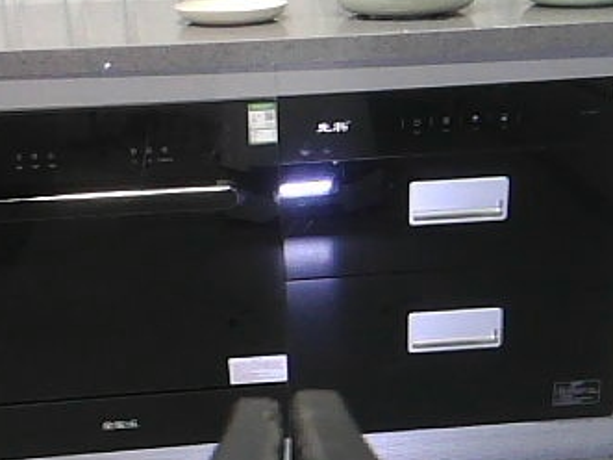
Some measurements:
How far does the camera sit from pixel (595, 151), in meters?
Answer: 1.524
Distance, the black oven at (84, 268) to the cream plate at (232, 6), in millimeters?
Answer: 547
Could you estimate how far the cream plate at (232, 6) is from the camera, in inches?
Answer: 65.4
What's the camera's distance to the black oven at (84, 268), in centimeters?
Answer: 148.9
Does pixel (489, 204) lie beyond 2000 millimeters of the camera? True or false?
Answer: false
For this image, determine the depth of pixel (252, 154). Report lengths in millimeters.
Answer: 1463
